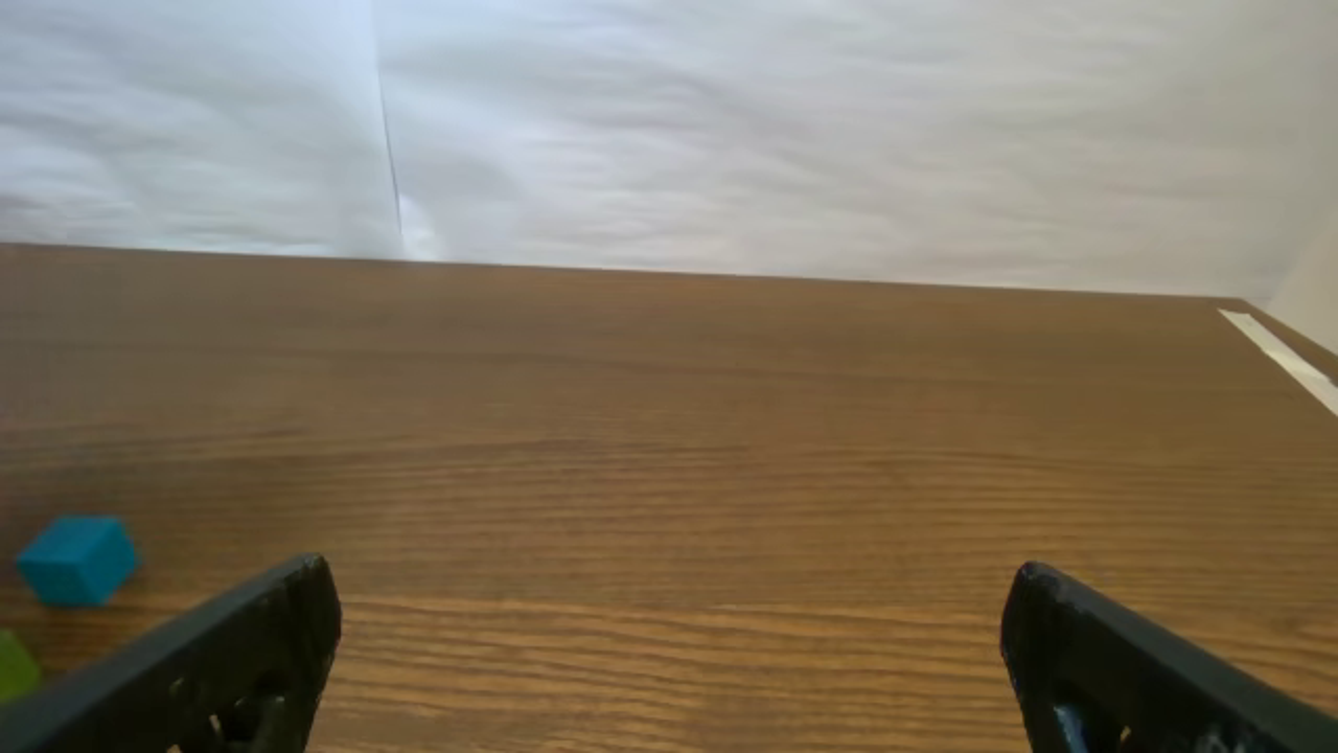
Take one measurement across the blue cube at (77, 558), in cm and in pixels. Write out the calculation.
True size ≈ 3.9 cm
Endpoints: (77, 515), (77, 605)
Size in pixels = 605 − 515 = 90 px
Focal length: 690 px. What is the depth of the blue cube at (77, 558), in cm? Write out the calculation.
Distance from the camera = focal length × true size ÷ size in pixels = 690 × 3.9 ÷ 90 = 29.9 cm
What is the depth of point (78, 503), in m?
0.351
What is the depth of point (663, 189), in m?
0.600
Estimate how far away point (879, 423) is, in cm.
45.0
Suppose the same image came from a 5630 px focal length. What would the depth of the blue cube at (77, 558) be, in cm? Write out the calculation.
Distance from the camera = focal length × true size ÷ size in pixels = 5630 × 3.9 ÷ 90 = 244.0 cm
